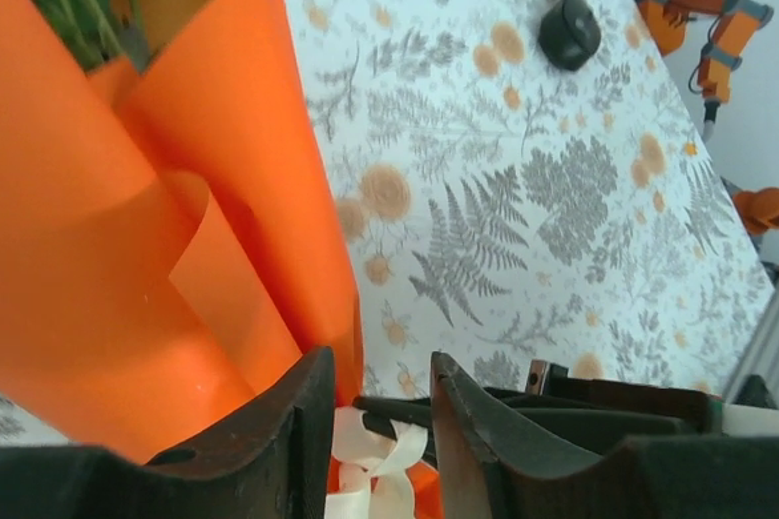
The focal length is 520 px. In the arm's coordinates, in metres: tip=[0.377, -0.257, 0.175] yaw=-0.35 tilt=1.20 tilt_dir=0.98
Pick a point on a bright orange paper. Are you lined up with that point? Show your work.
Bright orange paper: pixel (117, 240)
Going straight down, the gripper lands at: (233, 394)
Offset right in the image ≈ -0.070 m
Offset up in the image ≈ 0.044 m
Image right, in the arm's axes = (cos(yaw), sin(yaw)) = (cos(-0.35), sin(-0.35)) = (0.939, -0.343)
Image up, in the arm's axes = (-sin(yaw), cos(yaw)) = (0.343, 0.939)
Move = offset right × image right + offset up × image up = -0.070 × (0.939, -0.343) + 0.044 × (0.343, 0.939) = (-0.051, 0.065) m
New position = tip + move = (0.377, -0.257) + (-0.051, 0.065) = (0.326, -0.192) m
Length of the move = √((-0.051)² + 0.065²) = 0.083 m
Lined up (within 0.02 m)? 0.083 ≥ 0.02, so no
